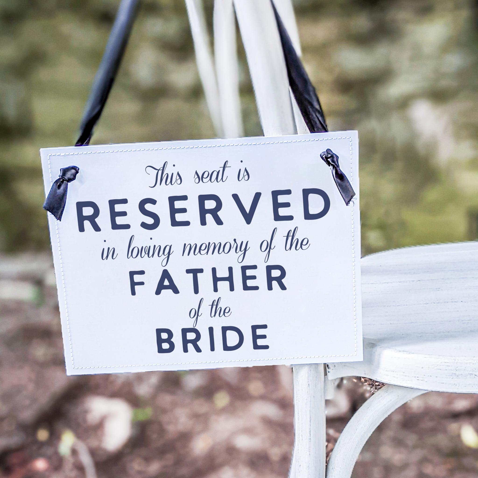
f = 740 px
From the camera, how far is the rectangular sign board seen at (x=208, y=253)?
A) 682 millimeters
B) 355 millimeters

A) 682 millimeters

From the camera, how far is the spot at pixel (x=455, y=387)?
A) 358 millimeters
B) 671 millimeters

B) 671 millimeters

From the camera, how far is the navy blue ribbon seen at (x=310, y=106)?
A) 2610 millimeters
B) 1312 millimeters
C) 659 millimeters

C) 659 millimeters

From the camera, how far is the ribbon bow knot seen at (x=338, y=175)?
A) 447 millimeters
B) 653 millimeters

B) 653 millimeters

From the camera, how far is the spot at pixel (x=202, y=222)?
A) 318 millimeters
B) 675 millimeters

B) 675 millimeters

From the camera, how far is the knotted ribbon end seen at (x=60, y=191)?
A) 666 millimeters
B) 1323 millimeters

A) 666 millimeters

